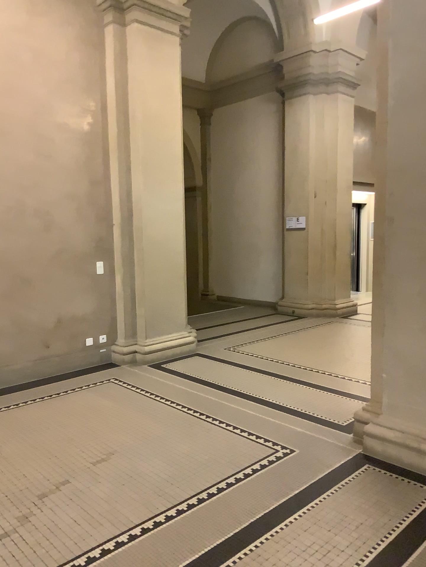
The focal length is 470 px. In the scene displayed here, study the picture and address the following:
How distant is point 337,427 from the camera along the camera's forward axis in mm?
3676

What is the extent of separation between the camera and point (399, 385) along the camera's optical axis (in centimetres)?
314

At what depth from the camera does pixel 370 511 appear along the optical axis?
259 cm

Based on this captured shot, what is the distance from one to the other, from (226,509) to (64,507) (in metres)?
0.92

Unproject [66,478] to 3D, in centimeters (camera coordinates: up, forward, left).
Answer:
(-128, 298, 92)

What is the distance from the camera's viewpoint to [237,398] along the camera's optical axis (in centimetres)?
436

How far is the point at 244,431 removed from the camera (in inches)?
143

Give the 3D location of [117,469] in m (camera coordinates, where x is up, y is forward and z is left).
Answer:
(-1.26, 3.08, 0.62)

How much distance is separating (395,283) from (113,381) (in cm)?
302

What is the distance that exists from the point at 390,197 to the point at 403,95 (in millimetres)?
644

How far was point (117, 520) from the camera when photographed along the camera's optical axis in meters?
2.55

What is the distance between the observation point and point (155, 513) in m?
2.61

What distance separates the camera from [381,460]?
10.4 ft

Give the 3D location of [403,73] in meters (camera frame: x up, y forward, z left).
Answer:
(1.31, 3.01, -1.22)

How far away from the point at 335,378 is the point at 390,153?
2.55 meters

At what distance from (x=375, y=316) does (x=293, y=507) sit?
1.38 metres

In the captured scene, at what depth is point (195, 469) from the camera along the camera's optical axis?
308 cm
